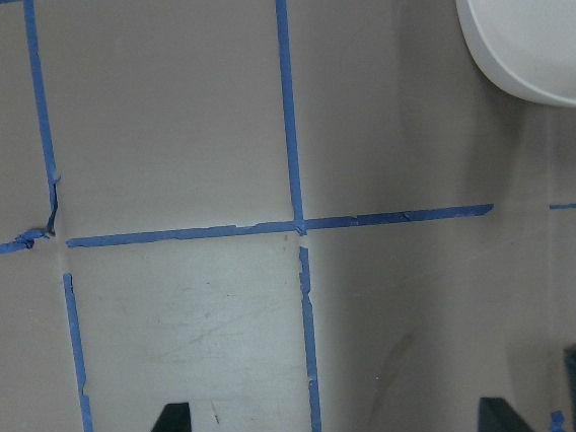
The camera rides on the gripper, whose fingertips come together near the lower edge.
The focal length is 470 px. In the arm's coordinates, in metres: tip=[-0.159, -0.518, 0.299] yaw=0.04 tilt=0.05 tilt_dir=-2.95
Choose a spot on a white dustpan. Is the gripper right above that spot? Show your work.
White dustpan: pixel (548, 51)
Where the gripper would land: (322, 268)
Offset right in the picture ≈ 0.204 m
Offset up in the picture ≈ 0.200 m
Picture right, in the arm's axes = (cos(yaw), sin(yaw)) = (cos(0.04), sin(0.04)) = (0.999, 0.040)
Picture up, in the arm's axes = (-sin(yaw), cos(yaw)) = (-0.040, 0.999)
Move = offset right × picture right + offset up × picture up = 0.204 × (0.999, 0.040) + 0.200 × (-0.040, 0.999) = (0.196, 0.208) m
Target = tip + move = (-0.159, -0.518) + (0.196, 0.208) = (0.037, -0.310) m
Distance to move = √(0.196² + 0.208²) = 0.286 m
Lined up (within 0.02 m)? 0.286 ≥ 0.02, so no
